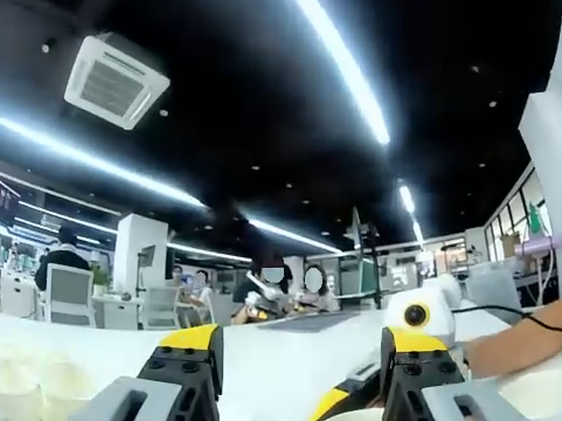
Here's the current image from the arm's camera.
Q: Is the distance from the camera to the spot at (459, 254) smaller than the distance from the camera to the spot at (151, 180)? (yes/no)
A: No.
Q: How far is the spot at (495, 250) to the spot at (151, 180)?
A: Approx. 25.4 ft.
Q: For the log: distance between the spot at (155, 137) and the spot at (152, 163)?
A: Approx. 2.1 ft.
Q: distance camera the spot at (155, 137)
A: Approx. 9.4 ft.
